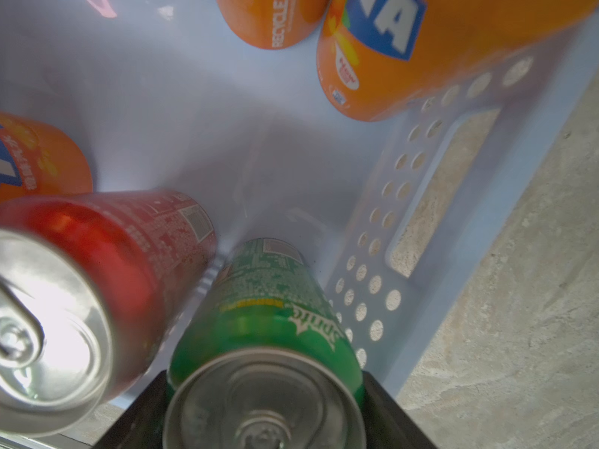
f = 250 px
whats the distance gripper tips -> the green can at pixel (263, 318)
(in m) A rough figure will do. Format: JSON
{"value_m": 0.04}
